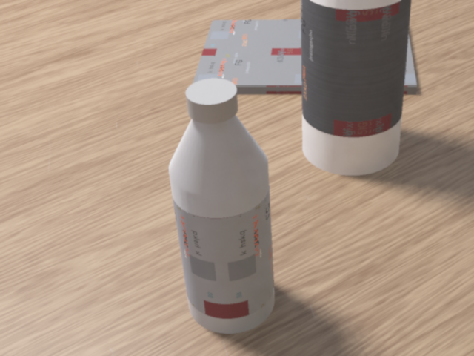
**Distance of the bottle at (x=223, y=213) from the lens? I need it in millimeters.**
Around 446 mm.

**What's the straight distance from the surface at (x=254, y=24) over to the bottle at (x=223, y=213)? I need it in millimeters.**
Around 475 mm.

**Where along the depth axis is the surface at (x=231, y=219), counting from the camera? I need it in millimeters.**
Around 450 mm.

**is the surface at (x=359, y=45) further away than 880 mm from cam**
No.

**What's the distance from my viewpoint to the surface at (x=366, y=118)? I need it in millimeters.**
Around 611 mm.

